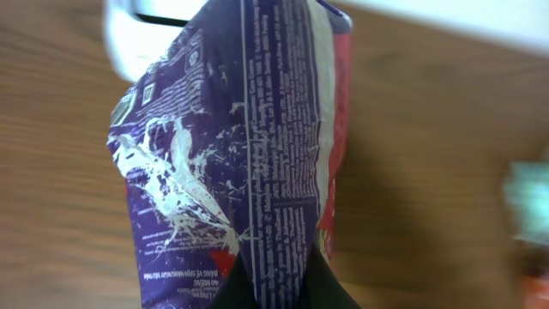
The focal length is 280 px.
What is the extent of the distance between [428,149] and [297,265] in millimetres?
291

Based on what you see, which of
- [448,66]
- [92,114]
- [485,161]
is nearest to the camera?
[92,114]

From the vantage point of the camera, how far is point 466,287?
26.6 cm

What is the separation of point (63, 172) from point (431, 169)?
35.4 cm

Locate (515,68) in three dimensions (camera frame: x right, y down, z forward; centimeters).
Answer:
(32.0, -11.2, 36.3)

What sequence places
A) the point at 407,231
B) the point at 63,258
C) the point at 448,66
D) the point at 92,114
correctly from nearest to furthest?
the point at 63,258
the point at 92,114
the point at 407,231
the point at 448,66

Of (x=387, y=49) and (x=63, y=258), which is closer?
(x=63, y=258)

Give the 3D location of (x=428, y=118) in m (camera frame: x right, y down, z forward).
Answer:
(0.178, -0.039, 0.316)

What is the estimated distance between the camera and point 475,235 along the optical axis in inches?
11.17

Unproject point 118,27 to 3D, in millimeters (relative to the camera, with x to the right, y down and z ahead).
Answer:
(-119, -98, 214)

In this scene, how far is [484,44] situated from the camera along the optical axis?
366 mm

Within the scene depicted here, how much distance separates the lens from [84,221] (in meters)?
0.226

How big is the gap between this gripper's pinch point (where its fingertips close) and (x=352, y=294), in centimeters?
19.1

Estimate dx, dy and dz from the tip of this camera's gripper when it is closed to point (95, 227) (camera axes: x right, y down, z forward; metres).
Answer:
(-0.144, 0.026, 0.131)

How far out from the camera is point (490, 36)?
0.372 metres

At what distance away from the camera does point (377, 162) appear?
0.288 meters

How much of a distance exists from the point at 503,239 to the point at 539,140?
0.466 feet

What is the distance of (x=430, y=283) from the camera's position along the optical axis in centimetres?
26.1

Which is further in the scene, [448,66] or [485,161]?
[448,66]

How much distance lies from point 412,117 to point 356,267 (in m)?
0.176

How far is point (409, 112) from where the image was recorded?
31.4 cm

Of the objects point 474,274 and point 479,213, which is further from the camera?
point 479,213

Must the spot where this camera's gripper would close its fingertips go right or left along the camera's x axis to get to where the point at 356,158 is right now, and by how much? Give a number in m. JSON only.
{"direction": "right", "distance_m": 0.087}

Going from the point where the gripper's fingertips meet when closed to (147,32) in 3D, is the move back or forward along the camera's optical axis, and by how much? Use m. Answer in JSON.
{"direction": "forward", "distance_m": 0.121}

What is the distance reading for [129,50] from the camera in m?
0.223

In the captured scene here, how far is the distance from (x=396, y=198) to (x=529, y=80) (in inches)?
10.50

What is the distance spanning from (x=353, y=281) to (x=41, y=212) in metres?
0.270
